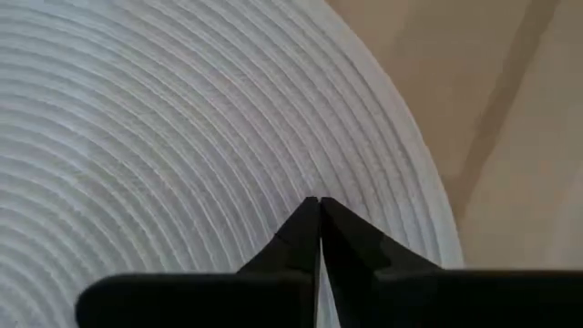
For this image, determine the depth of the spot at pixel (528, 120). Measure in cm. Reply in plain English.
In camera coordinates, the spot at pixel (528, 120) has a depth of 10.7cm.
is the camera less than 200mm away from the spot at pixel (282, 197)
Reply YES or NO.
YES
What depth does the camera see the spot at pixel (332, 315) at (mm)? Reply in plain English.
The estimated depth of the spot at pixel (332, 315) from the camera is 102mm.
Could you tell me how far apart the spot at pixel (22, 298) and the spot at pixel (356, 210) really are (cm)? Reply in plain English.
The distance separating the spot at pixel (22, 298) and the spot at pixel (356, 210) is roughly 11.4cm.
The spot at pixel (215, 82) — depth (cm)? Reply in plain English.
The z-distance from the camera to the spot at pixel (215, 82) is 10.2cm.
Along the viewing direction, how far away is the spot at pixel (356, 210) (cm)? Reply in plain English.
The spot at pixel (356, 210) is at a depth of 10.3cm.
